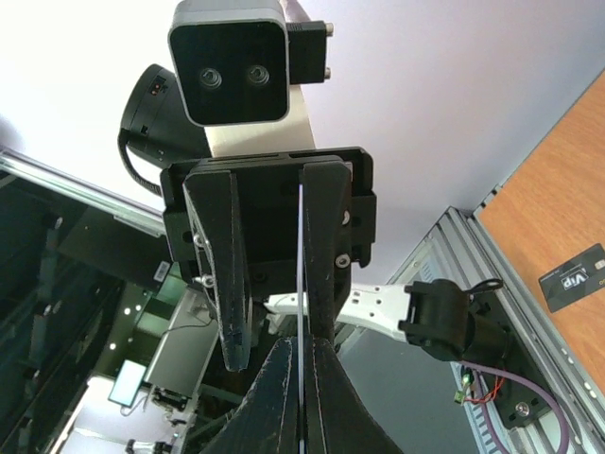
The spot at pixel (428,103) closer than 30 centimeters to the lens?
Nope
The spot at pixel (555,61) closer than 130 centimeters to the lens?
Yep
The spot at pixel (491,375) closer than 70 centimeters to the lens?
Yep
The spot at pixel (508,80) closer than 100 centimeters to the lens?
Yep
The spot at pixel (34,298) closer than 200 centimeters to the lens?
Nope
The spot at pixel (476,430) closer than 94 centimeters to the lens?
Yep
